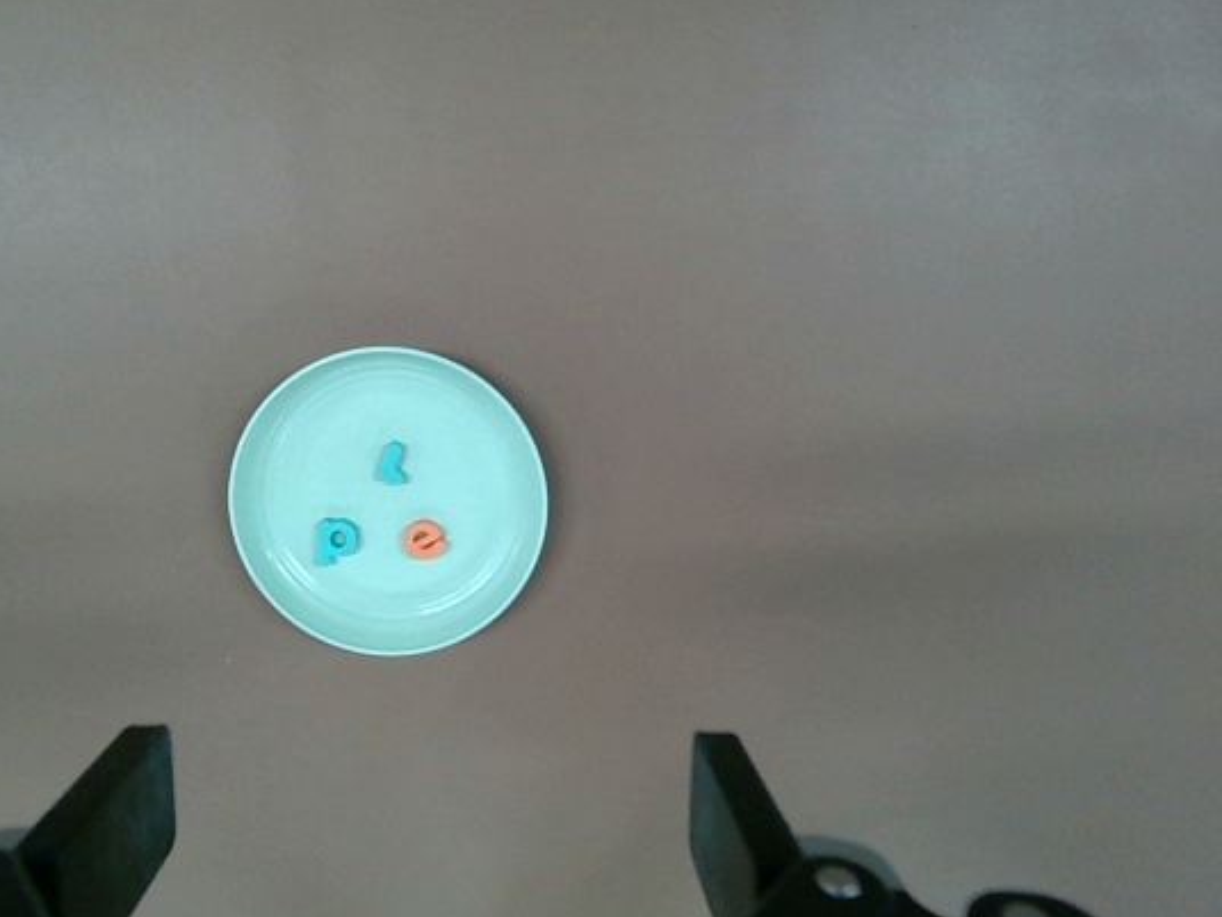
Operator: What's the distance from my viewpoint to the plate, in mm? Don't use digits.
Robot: Five hundred sixty-eight millimetres.
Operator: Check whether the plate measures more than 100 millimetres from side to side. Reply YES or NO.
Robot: YES.
